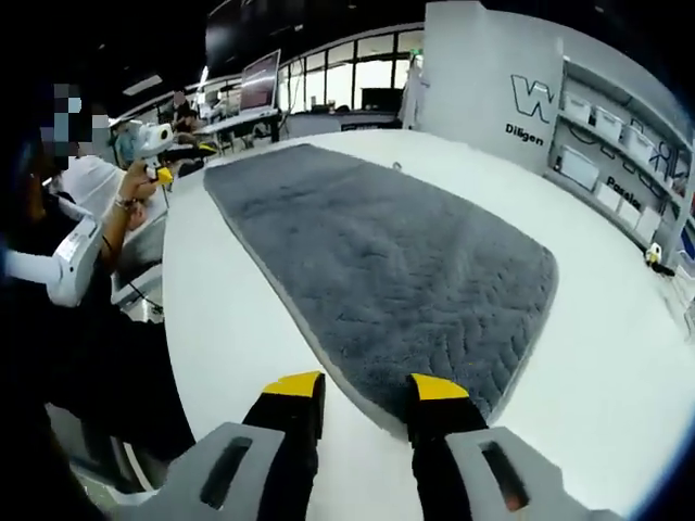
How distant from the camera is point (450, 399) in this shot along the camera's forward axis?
7.9cm

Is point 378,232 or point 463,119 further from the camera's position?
point 463,119

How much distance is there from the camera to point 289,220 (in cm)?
27.8

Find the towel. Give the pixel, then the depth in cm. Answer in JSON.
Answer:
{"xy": [380, 261], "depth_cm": 22.0}

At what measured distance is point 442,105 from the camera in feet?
6.85

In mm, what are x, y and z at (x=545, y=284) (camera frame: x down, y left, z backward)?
(17, -223, -208)

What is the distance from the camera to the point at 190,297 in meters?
0.18

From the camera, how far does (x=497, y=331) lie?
0.519 feet

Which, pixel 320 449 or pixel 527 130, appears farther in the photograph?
pixel 527 130

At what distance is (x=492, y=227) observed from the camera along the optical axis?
29.2cm

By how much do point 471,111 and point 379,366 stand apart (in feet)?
9.46

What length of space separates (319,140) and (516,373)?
860 mm

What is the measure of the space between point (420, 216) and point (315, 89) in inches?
232.56

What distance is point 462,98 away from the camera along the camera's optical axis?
6.199 feet

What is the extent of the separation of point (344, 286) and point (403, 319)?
0.06 m

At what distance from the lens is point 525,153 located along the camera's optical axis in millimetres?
1758

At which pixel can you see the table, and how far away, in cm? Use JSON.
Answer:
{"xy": [229, 326], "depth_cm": 16.7}

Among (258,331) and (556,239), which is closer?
(258,331)

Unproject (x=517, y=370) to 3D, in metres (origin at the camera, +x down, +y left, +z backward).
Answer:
(0.078, -0.123, -0.136)
